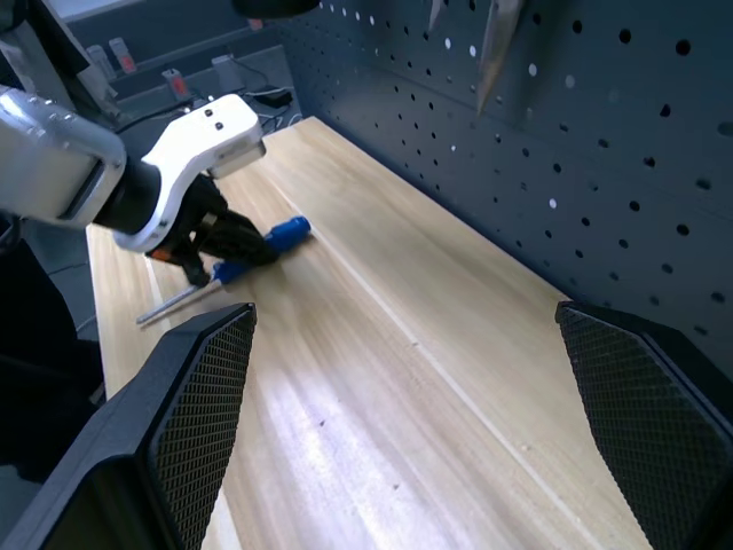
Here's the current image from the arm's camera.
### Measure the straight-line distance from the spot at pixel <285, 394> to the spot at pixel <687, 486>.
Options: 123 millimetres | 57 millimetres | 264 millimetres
264 millimetres

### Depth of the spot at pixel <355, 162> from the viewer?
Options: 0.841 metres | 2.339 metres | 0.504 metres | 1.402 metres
0.504 metres

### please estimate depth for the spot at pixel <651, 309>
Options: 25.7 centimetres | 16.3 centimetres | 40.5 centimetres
25.7 centimetres

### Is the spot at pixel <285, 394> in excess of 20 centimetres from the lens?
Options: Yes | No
Yes

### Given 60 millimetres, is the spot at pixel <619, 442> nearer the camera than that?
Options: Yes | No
No

